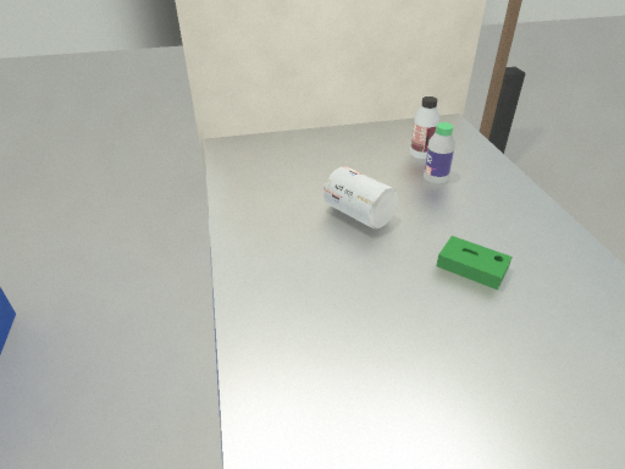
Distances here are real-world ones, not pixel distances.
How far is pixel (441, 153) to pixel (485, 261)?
about 26.0 centimeters
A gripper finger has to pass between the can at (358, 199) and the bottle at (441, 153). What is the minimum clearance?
about 14.1 centimeters
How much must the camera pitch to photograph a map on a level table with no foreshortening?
about 52 degrees
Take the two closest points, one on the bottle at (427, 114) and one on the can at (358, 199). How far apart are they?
about 20.3 centimeters
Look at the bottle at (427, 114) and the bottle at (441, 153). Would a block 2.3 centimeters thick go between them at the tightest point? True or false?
true
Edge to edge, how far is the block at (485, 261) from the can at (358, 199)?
about 10.8 centimeters
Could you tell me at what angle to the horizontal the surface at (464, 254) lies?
about 5 degrees
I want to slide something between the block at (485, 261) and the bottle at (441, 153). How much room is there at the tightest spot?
about 19.3 centimeters
